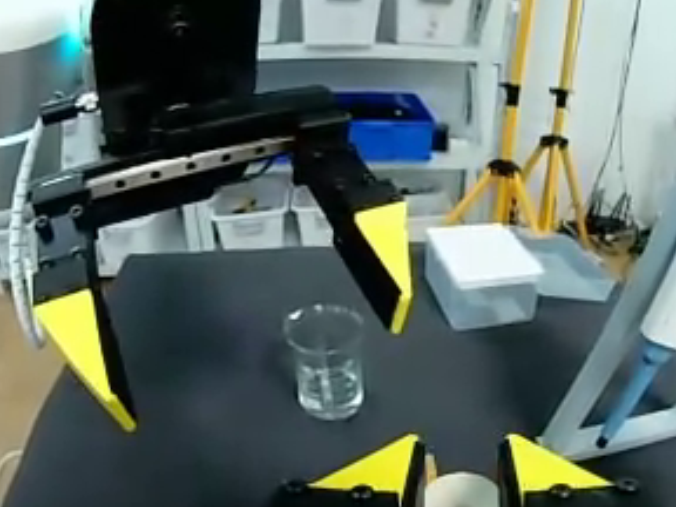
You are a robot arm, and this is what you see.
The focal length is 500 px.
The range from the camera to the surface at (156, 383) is 0.468 m.
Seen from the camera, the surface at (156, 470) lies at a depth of 0.372 m.
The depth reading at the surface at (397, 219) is 0.165 m.
